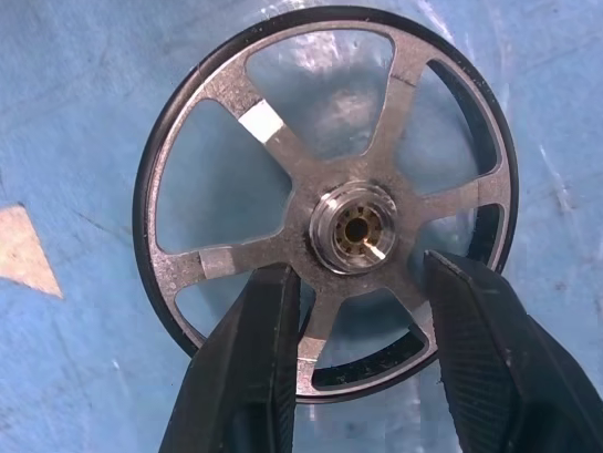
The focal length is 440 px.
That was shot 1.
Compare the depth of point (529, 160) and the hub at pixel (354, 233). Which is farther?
point (529, 160)
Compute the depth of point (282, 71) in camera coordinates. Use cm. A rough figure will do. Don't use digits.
eleven centimetres
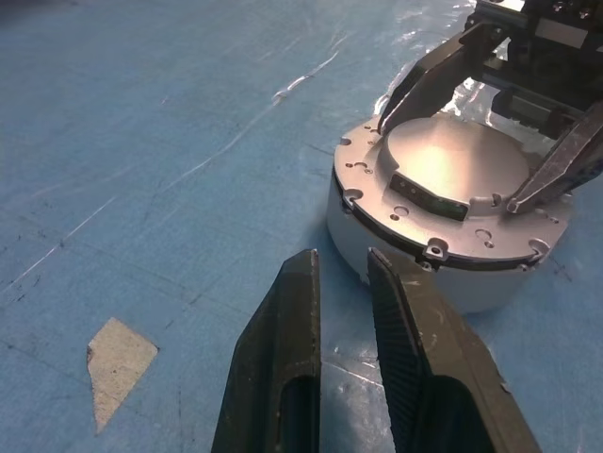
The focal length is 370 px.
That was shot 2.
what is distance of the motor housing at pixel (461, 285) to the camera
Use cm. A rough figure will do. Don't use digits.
twelve centimetres
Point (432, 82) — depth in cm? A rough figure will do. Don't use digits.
sixteen centimetres
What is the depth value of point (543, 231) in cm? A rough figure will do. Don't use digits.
twelve centimetres
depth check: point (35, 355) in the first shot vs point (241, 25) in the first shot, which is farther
point (35, 355) in the first shot
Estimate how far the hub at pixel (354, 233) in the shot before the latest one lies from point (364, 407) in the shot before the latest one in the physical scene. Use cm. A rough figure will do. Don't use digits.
six centimetres
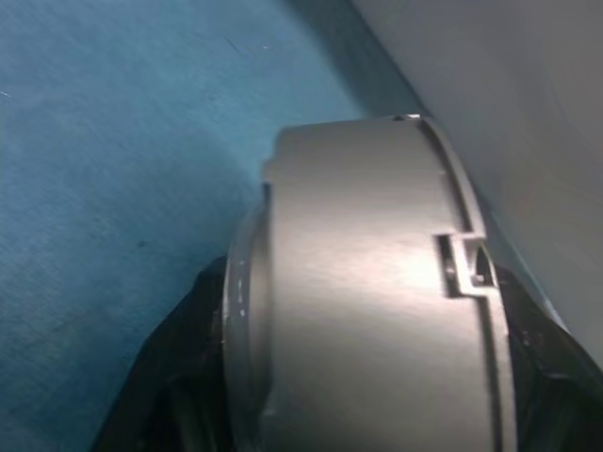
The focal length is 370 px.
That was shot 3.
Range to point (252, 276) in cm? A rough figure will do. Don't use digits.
seven centimetres
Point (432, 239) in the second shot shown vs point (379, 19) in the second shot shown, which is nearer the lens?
point (432, 239) in the second shot shown
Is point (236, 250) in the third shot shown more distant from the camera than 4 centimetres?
yes
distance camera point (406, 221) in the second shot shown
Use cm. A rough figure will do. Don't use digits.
thirteen centimetres
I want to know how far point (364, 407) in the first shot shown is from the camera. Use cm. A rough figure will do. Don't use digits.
twelve centimetres
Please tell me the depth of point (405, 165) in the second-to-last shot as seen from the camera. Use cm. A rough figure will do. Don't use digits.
fourteen centimetres
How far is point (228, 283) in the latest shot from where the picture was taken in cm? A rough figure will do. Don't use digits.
seven centimetres
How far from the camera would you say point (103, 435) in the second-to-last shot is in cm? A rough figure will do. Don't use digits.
eleven centimetres
